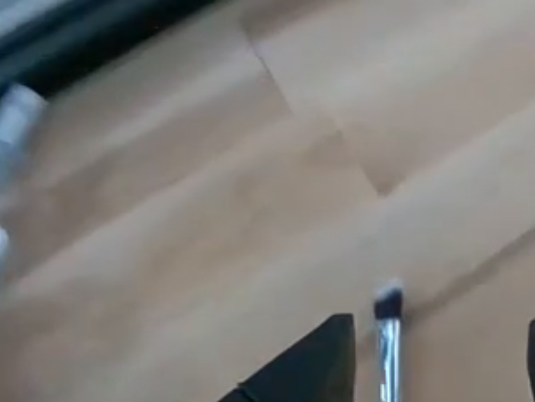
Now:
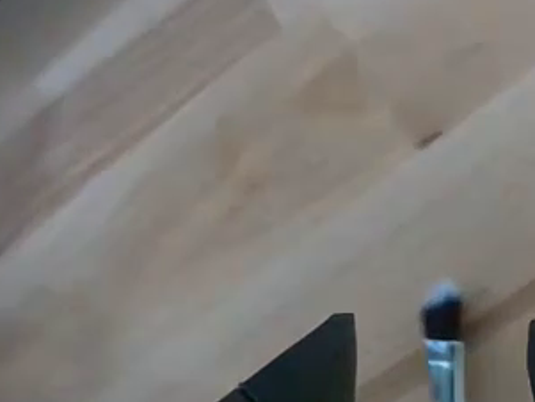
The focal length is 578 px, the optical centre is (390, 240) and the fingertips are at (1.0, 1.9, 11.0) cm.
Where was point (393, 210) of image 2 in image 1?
[359, 231]
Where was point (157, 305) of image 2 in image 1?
[175, 295]
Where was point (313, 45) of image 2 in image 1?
[314, 125]
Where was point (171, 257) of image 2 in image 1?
[190, 261]
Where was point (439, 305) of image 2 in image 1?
[388, 296]
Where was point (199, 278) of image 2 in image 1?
[210, 276]
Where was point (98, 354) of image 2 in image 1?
[123, 331]
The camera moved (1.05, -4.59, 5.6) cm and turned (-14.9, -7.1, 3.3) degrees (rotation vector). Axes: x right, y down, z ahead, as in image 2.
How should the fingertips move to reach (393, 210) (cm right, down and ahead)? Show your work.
Match in image 1: (359, 231)
Lens distortion: small
Corrected for the turn = (359, 231) rotated by (14.9, 7.1, -3.3) degrees = (426, 76)
Shift in y = 76 - 210 = -134 px
Pixels from centre = 76 - 240 = -164 px
Depth = (focal length * move down - pixels from centre * move ahead) / shift = (578 * (-4.59) - (-164) * 5.6) / (-134) = (-2653.02 - (-918.4)) / (-134) = -1734.62 / (-134) = 12.9 cm
Right of the camera = (x - centre x) * depth / focal length = (393 - 390) * 12.9 / 578 = 0.1 cm
Down from the camera = (y - centre y) * depth / focal length = (210 - 240) * 12.9 / 578 = -0.7 cm
Offset = (right, down, depth) - fingertips = (0.1, -0.7, 12.9) - (1.0, 1.9, 11.0) = (-0.9, -2.6, 1.9) cm
Would the fingertips close on that exact spot? no
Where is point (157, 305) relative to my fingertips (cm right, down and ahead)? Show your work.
Match in image 1: (175, 295)
Lens distortion: small
Corrected for the turn = (175, 295) rotated by (14.9, 7.1, -3.3) degrees = (252, 154)
Shift in y = 154 - 305 = -151 px
Pixels from centre = 154 - 240 = -86 px
Depth = (focal length * move down - pixels from centre * move ahead) / shift = (578 * (-4.59) - (-86) * 5.6) / (-151) = (-2653.02 - (-481.6)) / (-151) = -2171.42 / (-151) = 14.4 cm
Right of the camera = (x - centre x) * depth / focal length = (157 - 390) * 14.4 / 578 = -5.8 cm
Down from the camera = (y - centre y) * depth / focal length = (305 - 240) * 14.4 / 578 = 1.6 cm
Offset = (right, down, depth) - fingertips = (-5.8, 1.6, 14.4) - (1.0, 1.9, 11.0) = (-6.8, -0.3, 3.4) cm
Would the fingertips close on that exact spot? no
